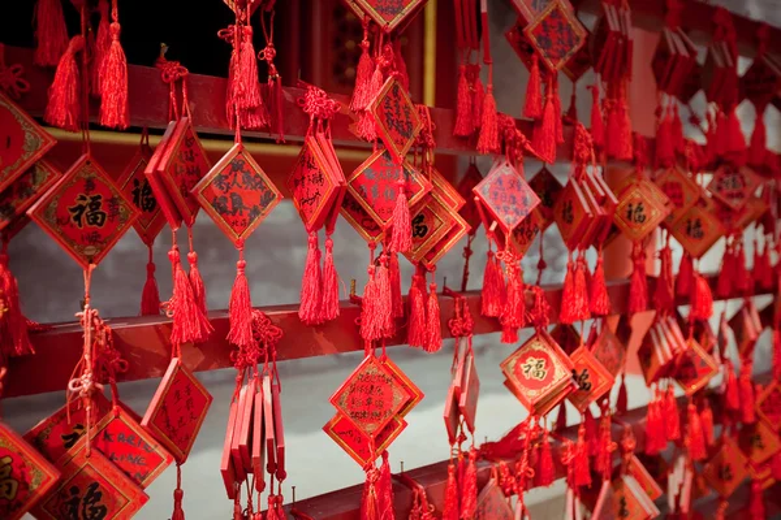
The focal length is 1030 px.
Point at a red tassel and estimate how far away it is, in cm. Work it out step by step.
Pixel: (115, 85)
Edge pixels: (113, 128), (115, 22)
Size in pixels = √((115 - 113)² + (128 - 22)²) = 106 px
Actual size ≈ 11.5 cm
Depth = focal length · actual size / size in pixels = 1030 · 11.5 / 106 = 111.7 cm
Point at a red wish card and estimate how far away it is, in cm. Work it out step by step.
Pixel: (85, 212)
Edge pixels: (73, 165), (96, 264)
Size in pixels = √((96 - 73)² + (264 - 165)²) = 102 px
Actual size ≈ 11.1 cm
Depth = focal length · actual size / size in pixels = 1030 · 11.1 / 102 = 112.1 cm
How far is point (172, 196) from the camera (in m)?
1.170
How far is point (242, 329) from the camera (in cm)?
122.1
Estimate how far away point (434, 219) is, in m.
1.378
